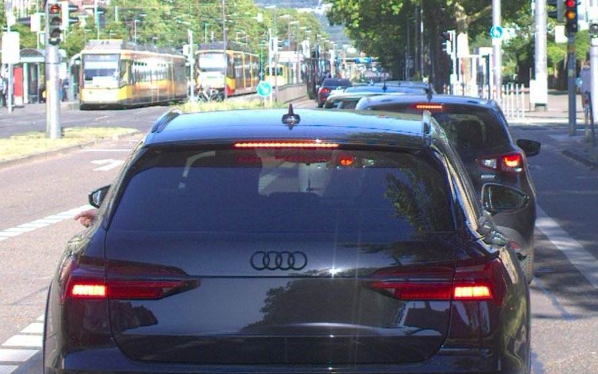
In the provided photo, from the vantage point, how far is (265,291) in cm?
818

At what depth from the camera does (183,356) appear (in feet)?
26.9

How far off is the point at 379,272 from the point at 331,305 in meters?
0.21

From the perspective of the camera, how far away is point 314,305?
8.17m

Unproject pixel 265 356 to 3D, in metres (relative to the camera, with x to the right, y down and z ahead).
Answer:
(-0.12, 0.60, 8.24)

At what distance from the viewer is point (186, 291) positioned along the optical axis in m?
8.30

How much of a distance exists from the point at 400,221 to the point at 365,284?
0.27 metres

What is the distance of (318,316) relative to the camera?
8235mm

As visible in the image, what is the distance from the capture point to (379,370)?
821 cm

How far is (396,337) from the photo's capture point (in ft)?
26.8

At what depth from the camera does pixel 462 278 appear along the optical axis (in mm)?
8155

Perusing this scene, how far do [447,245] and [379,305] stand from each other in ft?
1.05

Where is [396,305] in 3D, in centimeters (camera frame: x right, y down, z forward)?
(34, 41, 813)

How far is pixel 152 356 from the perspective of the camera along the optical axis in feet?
27.1

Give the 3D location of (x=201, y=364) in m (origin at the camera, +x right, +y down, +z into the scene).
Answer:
(-0.34, 0.62, 8.24)
